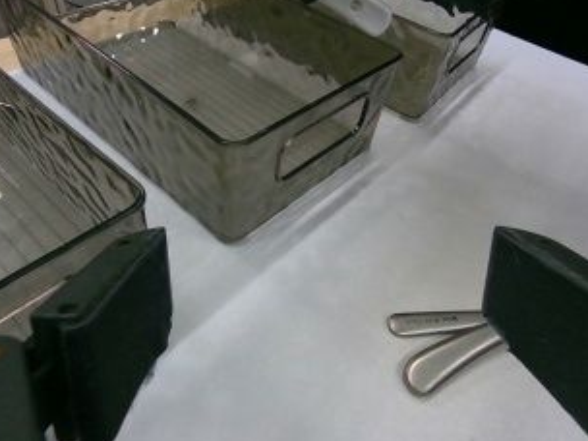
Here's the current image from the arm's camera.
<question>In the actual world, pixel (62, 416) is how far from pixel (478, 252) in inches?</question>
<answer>10.1 in</answer>
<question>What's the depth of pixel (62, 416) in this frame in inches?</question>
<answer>2.6 in</answer>
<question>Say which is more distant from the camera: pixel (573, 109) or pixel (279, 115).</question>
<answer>pixel (573, 109)</answer>
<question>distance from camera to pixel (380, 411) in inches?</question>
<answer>7.7 in</answer>
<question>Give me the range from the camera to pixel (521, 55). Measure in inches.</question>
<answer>18.8 in</answer>
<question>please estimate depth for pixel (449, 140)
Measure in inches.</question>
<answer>13.7 in</answer>
